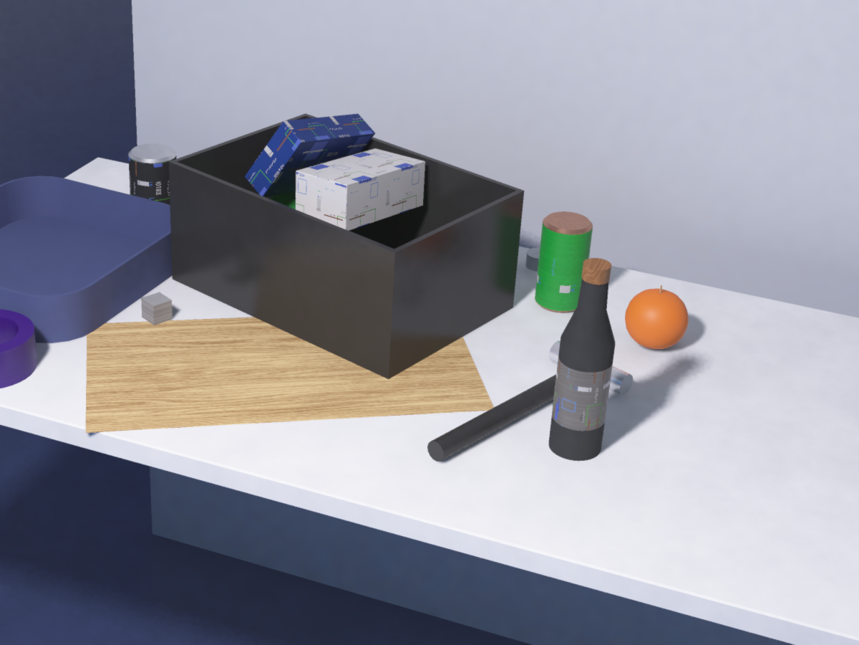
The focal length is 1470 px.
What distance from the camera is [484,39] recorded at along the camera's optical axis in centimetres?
216.7

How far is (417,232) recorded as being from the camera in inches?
79.35

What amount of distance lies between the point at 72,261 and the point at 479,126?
2.110ft

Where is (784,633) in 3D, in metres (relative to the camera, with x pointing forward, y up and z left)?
(1.431, -0.302, -0.346)

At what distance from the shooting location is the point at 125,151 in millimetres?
4544

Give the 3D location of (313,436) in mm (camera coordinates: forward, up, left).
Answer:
(1661, -128, 132)

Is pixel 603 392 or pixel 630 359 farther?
pixel 630 359

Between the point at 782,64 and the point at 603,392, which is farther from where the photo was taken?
the point at 782,64

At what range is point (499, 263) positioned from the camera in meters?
1.895

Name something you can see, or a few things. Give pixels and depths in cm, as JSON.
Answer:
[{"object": "cube", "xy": [157, 308], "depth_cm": 185.6}, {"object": "bin", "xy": [76, 251], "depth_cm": 202.8}]

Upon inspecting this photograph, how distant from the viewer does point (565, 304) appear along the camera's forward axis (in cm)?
194.9

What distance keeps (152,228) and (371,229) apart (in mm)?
307

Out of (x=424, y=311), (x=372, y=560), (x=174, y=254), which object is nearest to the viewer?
(x=424, y=311)

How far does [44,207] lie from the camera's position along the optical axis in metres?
2.116

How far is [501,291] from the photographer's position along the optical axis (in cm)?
192.3

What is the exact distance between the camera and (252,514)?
273.7cm

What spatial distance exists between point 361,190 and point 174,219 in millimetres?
264

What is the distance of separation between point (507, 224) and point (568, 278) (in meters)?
0.118
